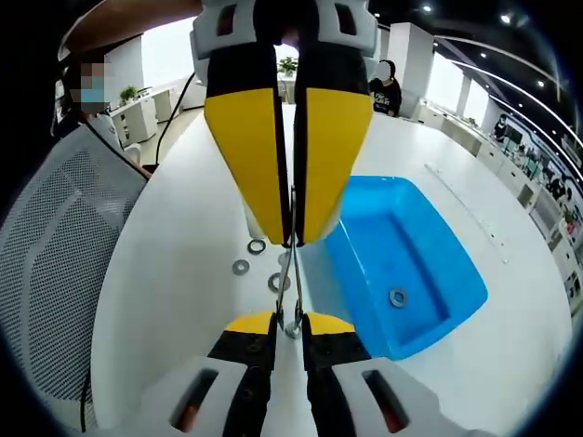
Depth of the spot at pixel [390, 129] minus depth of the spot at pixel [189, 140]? Approx. 15.7 cm
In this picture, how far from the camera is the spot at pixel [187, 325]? Approx. 12.5 cm
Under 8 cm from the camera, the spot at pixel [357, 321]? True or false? False
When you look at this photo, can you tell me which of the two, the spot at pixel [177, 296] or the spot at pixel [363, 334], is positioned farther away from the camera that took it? The spot at pixel [177, 296]
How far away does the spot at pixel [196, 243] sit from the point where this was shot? Approx. 18.6 cm
